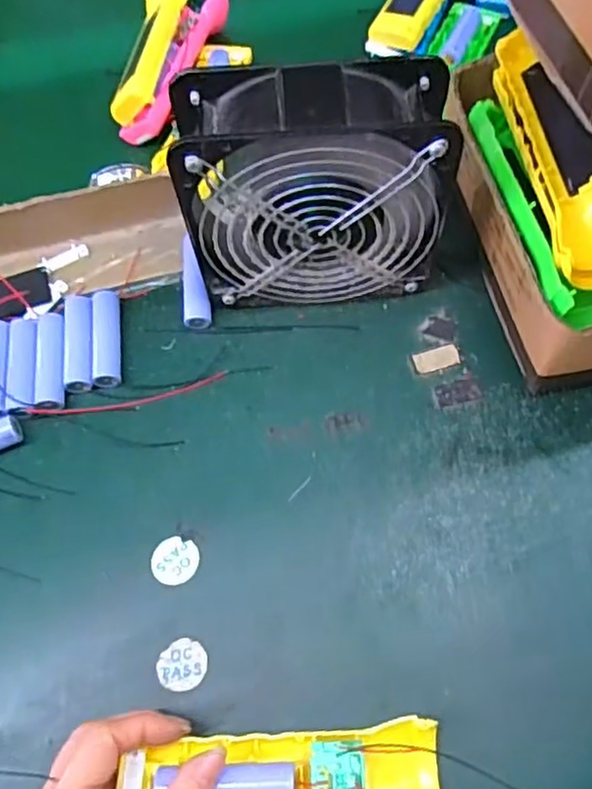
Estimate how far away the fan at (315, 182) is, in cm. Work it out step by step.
Edges: (168, 169), (457, 169)
Real span ≈ 17.4 cm
Apparent span = 457 − 168 = 289 px
Focal length ≈ 650 px
Depth = focal length × real span / apparent span = 650 × 17.4 / 289 = 39.1 cm
